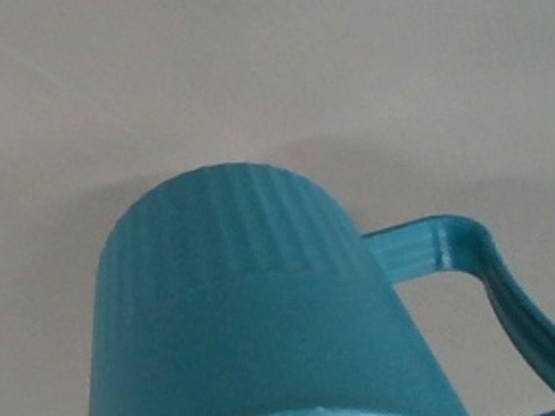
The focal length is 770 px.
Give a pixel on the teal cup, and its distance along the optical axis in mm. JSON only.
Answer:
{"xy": [268, 331], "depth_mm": 130}

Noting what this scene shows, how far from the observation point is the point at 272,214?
0.167 m

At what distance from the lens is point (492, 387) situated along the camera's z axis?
297 millimetres

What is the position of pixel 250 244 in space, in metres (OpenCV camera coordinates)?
(-0.006, 0.007, 0.155)

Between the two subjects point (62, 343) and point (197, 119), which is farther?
point (62, 343)

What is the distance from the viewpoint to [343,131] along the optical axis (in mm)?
268

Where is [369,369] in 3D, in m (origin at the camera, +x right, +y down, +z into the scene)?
(0.014, 0.026, 0.125)

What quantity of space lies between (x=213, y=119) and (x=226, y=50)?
0.024 m

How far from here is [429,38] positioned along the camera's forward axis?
0.858 feet

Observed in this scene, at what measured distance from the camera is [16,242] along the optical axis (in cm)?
27.6

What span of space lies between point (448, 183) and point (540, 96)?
0.040m

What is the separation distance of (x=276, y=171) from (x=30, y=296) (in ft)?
0.457

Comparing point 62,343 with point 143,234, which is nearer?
point 143,234

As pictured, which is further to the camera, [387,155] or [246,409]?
[387,155]

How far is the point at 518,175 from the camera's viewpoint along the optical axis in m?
0.277

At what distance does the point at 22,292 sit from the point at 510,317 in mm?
175

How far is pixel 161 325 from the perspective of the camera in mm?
139

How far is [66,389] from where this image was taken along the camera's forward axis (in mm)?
295
